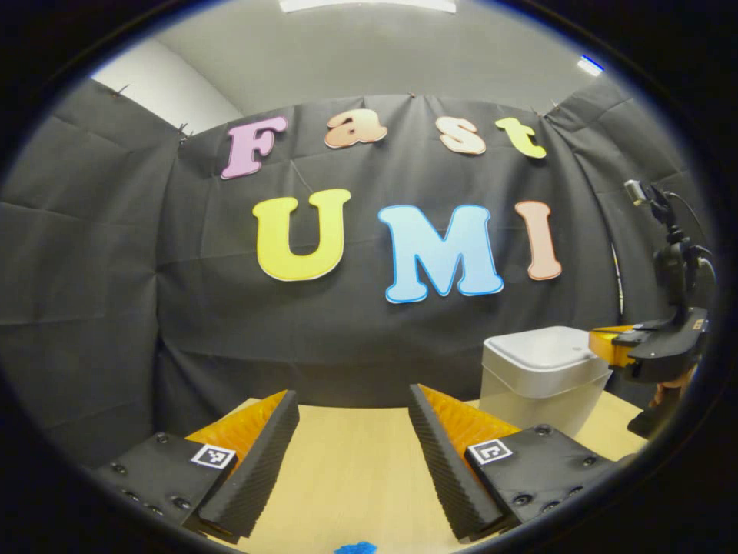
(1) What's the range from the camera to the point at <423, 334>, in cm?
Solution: 67.3 centimetres
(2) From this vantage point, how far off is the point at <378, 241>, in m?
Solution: 0.702 metres
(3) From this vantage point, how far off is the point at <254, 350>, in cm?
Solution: 71.3 centimetres
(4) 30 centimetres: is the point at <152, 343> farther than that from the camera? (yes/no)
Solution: Yes
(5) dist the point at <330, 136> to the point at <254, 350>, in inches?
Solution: 34.8 inches
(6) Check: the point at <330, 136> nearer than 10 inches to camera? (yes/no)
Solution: No
